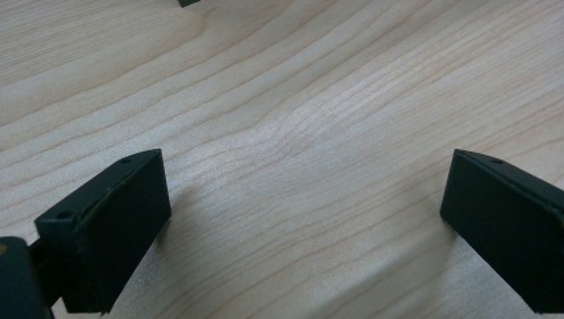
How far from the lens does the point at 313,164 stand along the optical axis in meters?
0.076

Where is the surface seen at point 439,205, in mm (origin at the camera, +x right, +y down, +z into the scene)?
(40, 11, 72)

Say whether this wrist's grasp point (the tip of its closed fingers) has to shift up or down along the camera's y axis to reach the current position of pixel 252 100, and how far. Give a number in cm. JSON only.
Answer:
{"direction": "up", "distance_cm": 2.4}

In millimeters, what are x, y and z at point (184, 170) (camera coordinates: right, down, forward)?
(-25, 3, 74)

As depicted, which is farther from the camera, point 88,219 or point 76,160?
point 76,160

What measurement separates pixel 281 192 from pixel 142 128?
0.041 metres

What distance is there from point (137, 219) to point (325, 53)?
0.069m

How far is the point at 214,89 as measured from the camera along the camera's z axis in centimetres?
8.3

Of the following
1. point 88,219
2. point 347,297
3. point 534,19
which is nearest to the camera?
point 88,219

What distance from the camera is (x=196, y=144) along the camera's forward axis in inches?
3.02

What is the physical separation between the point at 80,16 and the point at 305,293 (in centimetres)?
10.8

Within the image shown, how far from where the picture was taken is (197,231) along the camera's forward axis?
0.069 meters

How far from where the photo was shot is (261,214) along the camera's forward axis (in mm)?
71

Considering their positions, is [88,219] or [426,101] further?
[426,101]

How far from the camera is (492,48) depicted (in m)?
0.091

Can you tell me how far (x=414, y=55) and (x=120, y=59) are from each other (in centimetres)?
9.0

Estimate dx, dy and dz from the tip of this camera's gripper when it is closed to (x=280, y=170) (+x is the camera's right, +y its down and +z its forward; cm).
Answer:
(-1.0, -0.5, -3.9)

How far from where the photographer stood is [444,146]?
0.079 m

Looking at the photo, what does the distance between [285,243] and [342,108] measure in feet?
0.133

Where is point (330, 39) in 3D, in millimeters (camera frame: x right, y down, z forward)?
(15, -38, 91)

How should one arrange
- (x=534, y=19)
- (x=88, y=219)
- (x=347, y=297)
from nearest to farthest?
(x=88, y=219), (x=347, y=297), (x=534, y=19)

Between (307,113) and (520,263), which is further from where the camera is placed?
(307,113)

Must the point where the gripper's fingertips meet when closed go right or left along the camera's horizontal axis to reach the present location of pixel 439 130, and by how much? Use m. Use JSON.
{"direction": "right", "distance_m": 0.034}

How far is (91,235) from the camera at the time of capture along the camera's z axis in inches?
1.72

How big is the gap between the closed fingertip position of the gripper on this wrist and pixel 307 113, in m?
0.038

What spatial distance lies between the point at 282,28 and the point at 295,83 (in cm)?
2.1

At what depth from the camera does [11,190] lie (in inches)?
2.77
